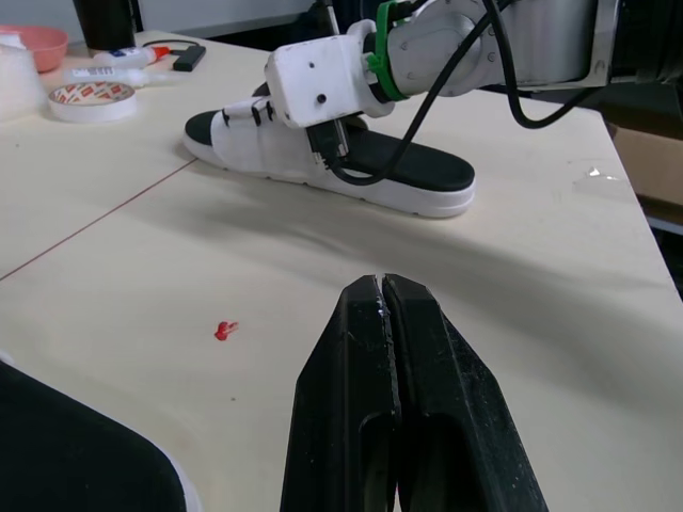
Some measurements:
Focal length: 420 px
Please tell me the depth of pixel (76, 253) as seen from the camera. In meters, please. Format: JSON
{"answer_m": 0.275}
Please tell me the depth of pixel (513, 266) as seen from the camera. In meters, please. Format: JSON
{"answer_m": 0.284}
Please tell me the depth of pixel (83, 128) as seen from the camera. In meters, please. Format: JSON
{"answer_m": 0.433}
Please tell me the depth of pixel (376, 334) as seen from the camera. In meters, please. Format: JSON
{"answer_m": 0.070}
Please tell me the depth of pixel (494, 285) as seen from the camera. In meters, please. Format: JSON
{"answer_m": 0.269}
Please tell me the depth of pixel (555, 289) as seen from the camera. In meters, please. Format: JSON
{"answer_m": 0.268}
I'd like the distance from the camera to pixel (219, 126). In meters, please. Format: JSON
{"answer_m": 0.354}
